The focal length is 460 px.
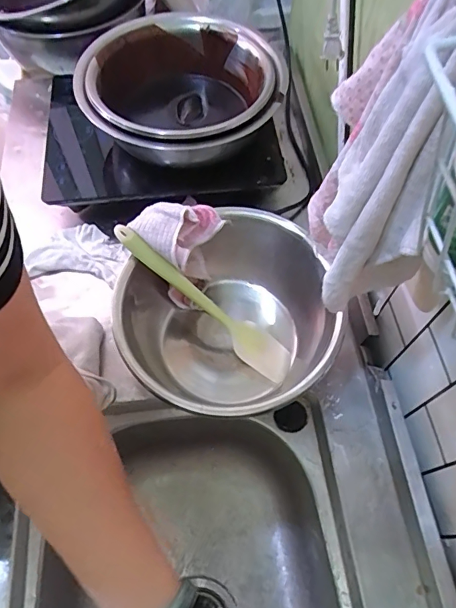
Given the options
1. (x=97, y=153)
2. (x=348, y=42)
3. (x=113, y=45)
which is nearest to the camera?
(x=348, y=42)

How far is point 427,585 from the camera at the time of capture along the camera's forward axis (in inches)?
18.75

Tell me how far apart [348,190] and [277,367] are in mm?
298

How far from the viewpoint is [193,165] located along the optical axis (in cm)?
65.9

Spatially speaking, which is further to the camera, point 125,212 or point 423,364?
point 125,212

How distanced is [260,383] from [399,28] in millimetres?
399

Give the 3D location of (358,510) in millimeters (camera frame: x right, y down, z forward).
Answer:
(145, 230, 515)

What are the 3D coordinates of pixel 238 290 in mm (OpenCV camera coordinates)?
(15, -19, 637)

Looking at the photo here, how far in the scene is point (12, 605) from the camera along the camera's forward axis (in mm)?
466

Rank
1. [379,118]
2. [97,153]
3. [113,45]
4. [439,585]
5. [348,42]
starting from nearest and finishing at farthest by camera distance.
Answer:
1. [379,118]
2. [439,585]
3. [348,42]
4. [113,45]
5. [97,153]

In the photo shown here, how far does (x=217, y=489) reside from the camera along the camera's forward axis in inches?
26.50

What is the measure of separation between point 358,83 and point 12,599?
1.883 ft

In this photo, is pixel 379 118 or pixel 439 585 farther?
pixel 439 585

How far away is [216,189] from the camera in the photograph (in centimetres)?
68.6

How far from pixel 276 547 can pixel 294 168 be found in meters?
0.572

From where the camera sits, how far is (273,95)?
632 millimetres

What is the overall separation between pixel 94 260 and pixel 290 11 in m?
0.569

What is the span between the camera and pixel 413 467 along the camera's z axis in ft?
1.671

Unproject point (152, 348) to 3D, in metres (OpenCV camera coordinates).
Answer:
(-0.092, 0.054, 0.558)

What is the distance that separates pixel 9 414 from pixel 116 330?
195 mm

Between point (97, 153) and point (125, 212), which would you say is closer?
point (125, 212)

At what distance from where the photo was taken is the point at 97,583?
1.101ft

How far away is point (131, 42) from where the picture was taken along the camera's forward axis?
26.06 inches
